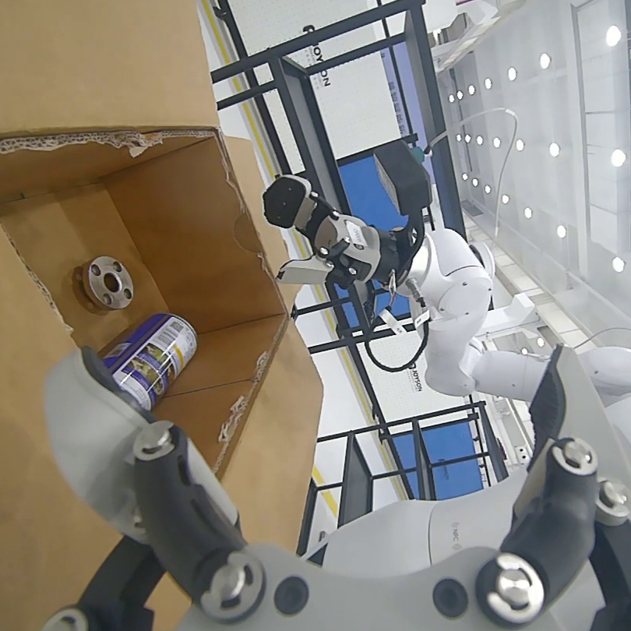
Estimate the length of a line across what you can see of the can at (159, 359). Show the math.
Real size ≈ 6.3 cm
Opposite edges: (132, 332), (177, 377)
Size in pixels = sqrt((177 - 132)^2 + (377 - 332)^2) = 64 px
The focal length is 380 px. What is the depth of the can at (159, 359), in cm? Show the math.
Depth = focal length * real size / size in pixels = 380 * 6.3 / 64 = 37.4 cm
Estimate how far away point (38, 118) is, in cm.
17.5
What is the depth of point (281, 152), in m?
3.005
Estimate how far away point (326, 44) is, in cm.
254.9
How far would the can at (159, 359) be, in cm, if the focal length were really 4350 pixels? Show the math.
Depth = focal length * real size / size in pixels = 4350 * 6.3 / 64 = 428.2 cm
